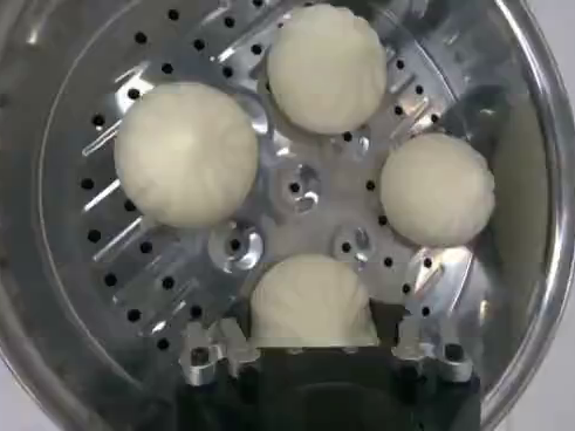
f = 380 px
The surface at (209, 292) lies at roughly 21.9 cm from the camera.
The surface at (365, 276) is at a depth of 24.9 cm.
Weighing the surface at (152, 325) against the surface at (390, 149) for camera distance, the nearer is the surface at (152, 325).
The z-distance from the camera to the surface at (125, 233) is 20.9 cm.
